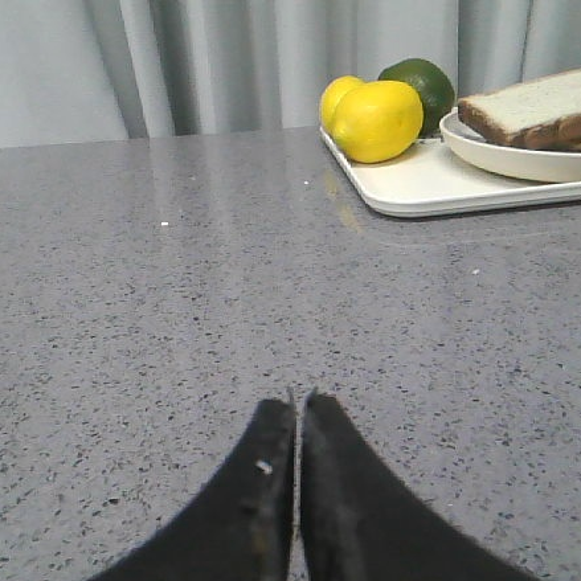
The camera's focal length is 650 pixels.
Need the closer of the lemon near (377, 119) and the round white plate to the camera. round white plate
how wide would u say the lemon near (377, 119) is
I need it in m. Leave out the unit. 0.074
